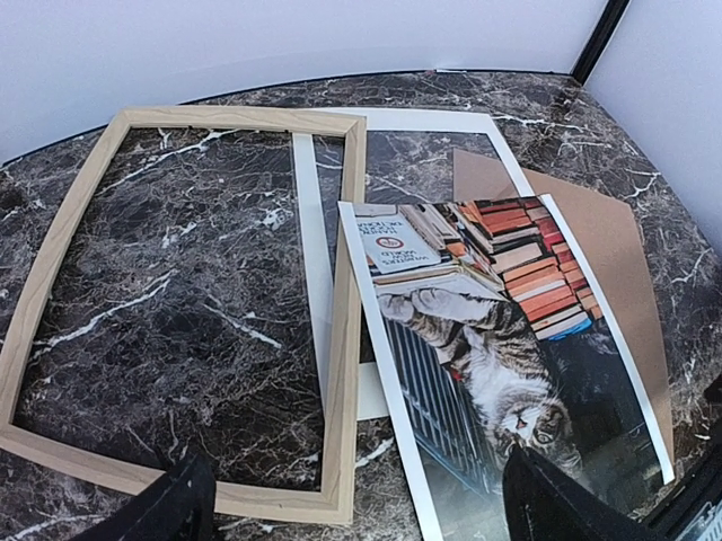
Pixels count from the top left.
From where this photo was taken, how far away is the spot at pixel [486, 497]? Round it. 28 centimeters
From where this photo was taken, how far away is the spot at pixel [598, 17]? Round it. 59 centimeters
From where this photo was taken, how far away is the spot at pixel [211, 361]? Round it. 32 centimeters
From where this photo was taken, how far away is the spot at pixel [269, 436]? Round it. 29 centimeters
